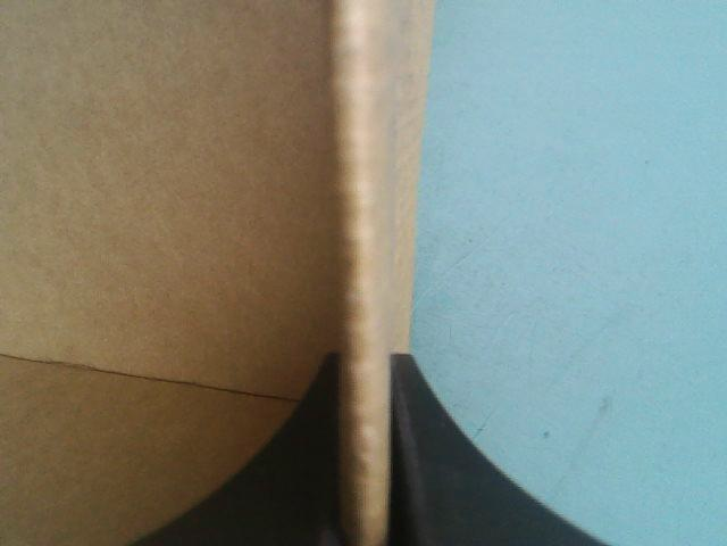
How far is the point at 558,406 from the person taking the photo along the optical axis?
324mm

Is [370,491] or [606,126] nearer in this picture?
[370,491]

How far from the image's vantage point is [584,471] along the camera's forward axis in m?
0.320

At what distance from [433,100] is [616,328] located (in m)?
0.173

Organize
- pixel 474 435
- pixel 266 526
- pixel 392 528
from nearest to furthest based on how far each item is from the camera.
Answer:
pixel 266 526 < pixel 392 528 < pixel 474 435

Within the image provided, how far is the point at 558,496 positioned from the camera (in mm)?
317

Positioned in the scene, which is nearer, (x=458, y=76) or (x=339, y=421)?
(x=339, y=421)

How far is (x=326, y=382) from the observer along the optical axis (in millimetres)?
103

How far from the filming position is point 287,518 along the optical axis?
6.4cm

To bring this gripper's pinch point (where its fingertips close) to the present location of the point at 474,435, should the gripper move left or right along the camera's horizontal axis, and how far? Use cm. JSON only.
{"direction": "right", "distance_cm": 6.2}

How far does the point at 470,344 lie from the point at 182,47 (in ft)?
0.767

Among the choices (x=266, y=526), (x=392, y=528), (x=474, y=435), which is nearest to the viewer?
(x=266, y=526)

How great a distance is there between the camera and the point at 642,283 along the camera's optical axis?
0.336 m

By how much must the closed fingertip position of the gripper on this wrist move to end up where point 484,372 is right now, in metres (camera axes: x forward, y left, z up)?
(0.202, -0.069, -0.041)

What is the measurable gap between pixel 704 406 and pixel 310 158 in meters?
0.296

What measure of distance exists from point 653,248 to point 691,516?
6.03 inches

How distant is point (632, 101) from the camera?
1.149 feet

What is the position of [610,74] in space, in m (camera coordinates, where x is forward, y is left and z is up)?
(0.352, -0.154, 0.107)

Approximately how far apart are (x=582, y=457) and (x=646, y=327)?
8.5 cm

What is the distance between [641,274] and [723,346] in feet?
0.204

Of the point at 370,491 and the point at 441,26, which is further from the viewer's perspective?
the point at 441,26

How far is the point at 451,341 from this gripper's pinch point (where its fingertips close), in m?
0.211

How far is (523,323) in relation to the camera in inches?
12.97

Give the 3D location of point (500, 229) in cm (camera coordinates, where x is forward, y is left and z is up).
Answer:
(33.6, -8.3, 1.0)

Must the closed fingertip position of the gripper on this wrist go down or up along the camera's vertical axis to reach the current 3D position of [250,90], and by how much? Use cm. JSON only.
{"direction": "up", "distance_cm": 7.5}

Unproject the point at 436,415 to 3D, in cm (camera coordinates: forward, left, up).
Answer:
(9.1, -1.2, -2.7)

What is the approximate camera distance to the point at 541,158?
34.3cm
